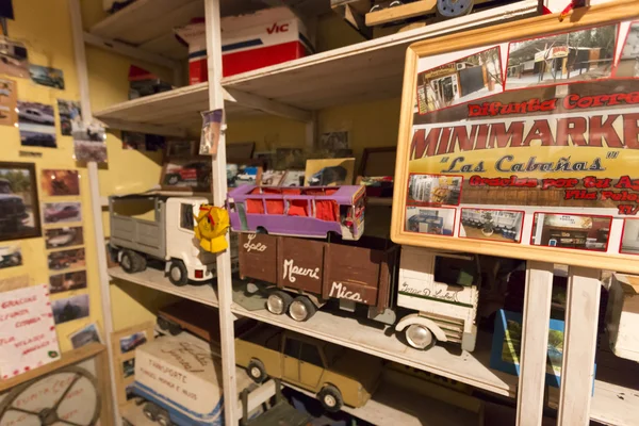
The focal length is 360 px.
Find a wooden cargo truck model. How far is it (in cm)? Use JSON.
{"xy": [320, 274], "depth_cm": 87.9}
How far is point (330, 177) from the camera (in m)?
1.034
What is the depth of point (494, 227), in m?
0.628
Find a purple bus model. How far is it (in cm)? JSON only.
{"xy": [298, 210], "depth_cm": 87.7}
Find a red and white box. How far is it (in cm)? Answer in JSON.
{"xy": [247, 42], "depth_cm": 95.7}
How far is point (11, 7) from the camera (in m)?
1.099
